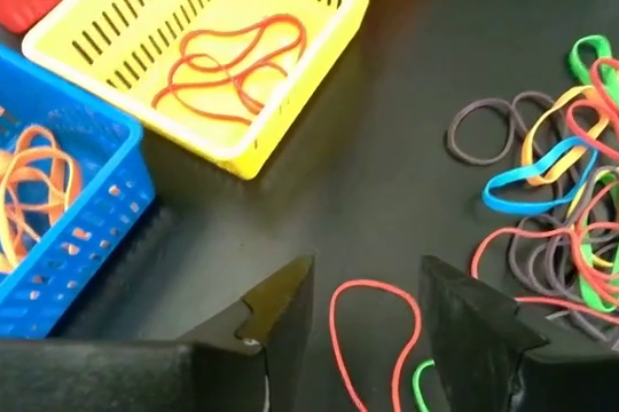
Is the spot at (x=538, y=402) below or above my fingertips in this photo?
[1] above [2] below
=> 2
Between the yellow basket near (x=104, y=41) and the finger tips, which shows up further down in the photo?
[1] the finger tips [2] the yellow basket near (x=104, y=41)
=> 1
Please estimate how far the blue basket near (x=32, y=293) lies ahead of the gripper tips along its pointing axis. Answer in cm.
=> 1.8 centimetres
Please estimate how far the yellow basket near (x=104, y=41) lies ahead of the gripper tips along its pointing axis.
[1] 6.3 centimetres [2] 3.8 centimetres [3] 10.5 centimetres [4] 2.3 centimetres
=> 3
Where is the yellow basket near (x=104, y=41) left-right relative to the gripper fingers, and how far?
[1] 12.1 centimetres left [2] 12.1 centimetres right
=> 1
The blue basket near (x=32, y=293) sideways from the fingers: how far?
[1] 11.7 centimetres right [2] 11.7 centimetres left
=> 2
